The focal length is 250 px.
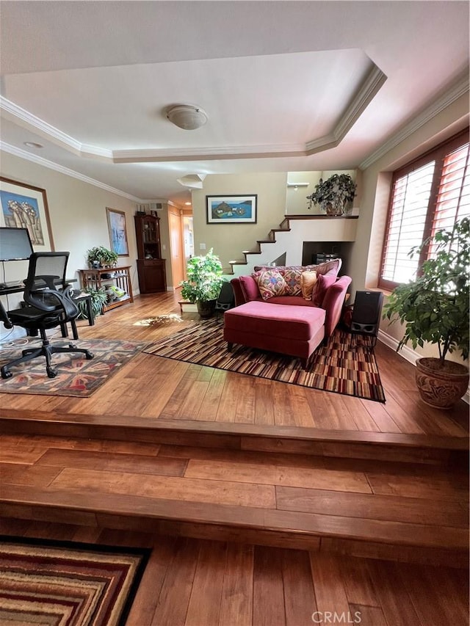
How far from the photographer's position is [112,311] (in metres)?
4.55

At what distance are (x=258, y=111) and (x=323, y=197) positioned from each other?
70.5 inches

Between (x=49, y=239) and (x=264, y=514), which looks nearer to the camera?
(x=264, y=514)

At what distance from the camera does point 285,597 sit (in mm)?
953

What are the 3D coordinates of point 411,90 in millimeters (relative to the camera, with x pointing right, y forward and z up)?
(1330, 1883, 1675)

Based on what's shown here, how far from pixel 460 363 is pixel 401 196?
2.10m

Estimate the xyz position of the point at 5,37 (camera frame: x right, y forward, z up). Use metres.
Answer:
(-1.30, 1.42, 1.56)

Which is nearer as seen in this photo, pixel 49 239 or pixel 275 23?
pixel 275 23

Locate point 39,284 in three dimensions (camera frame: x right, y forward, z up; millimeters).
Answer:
(-1698, 2170, 248)

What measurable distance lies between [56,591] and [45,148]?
408 cm

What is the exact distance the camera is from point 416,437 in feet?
4.73

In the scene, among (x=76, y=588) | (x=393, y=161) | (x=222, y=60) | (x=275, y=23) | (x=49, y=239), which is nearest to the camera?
(x=76, y=588)

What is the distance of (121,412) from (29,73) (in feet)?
8.52

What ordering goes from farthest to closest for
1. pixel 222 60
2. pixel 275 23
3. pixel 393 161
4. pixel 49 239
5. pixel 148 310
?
1. pixel 148 310
2. pixel 49 239
3. pixel 393 161
4. pixel 222 60
5. pixel 275 23

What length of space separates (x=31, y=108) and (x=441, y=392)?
419cm

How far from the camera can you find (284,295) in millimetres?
3123

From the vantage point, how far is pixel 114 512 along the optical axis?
119cm

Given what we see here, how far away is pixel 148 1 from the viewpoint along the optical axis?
1204 millimetres

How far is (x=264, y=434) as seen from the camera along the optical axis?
57.9 inches

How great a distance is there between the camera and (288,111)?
97.1 inches

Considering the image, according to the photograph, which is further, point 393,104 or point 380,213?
point 380,213

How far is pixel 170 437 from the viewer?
5.08 feet

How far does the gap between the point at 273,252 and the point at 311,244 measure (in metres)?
1.09
